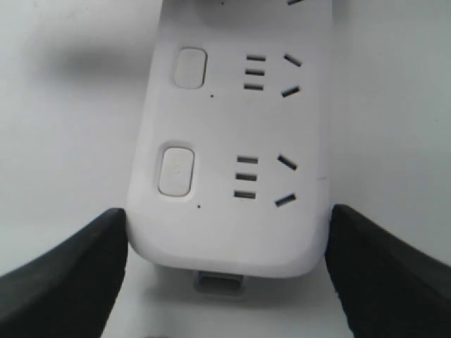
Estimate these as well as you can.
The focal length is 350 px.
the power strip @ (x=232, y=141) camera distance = 11.0 cm
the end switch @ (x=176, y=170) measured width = 1.0 cm
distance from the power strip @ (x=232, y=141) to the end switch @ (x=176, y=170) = 2.0 cm
